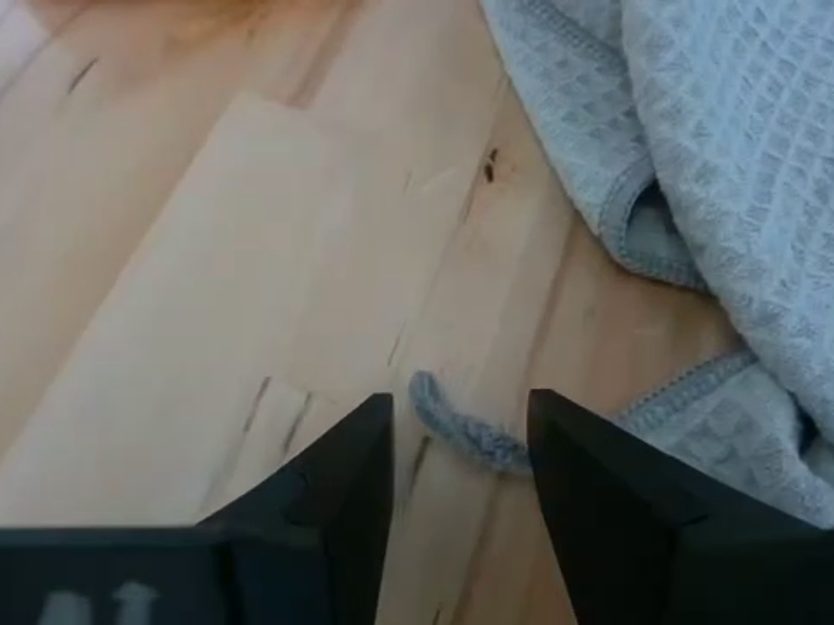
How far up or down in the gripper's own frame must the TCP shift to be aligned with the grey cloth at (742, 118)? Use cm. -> up: 5.5
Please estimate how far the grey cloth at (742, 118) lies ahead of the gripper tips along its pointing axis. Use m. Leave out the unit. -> 0.044
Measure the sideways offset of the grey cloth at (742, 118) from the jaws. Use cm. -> right: 6.9
